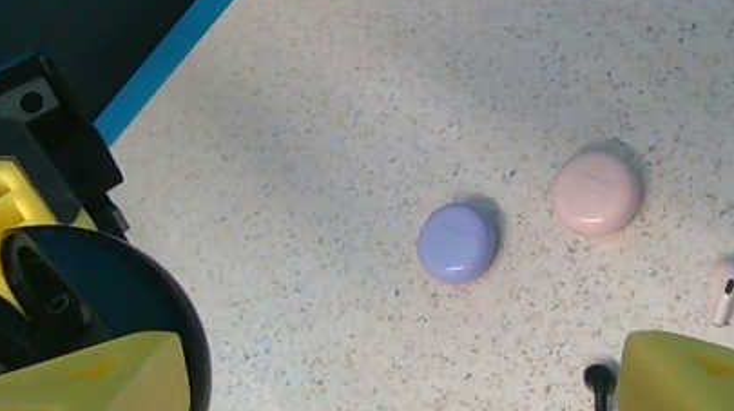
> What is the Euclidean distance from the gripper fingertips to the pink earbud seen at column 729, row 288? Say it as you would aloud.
thirty centimetres
